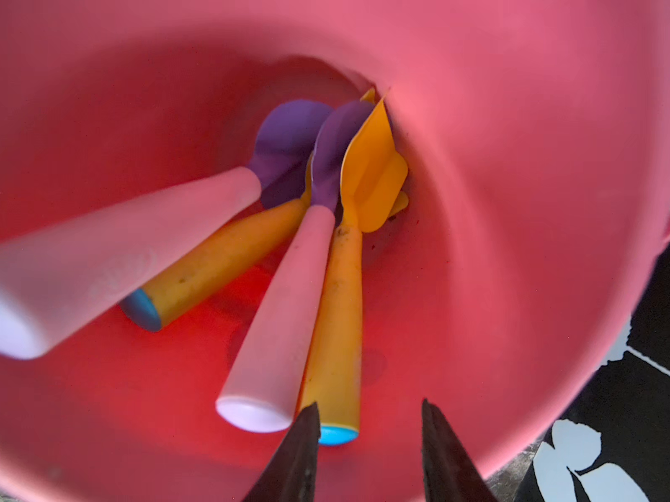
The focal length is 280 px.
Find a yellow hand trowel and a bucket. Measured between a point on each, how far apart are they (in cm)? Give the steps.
Yellow hand trowel: at (373, 166), depth ≈ 15.7 cm
Bucket: at (130, 433), depth ≈ 9.4 cm
Difference in the image plane ≈ 13.2 cm
Depth difference = 15.7 - 9.4 = 6.3 cm
Total distance = sqrt(difference in the image plane^2 + depth difference^2) = sqrt(13.2^2 + 6.3^2) = 14.6 cm
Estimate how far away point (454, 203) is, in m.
0.15
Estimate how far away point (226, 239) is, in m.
0.13
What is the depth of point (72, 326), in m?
0.07
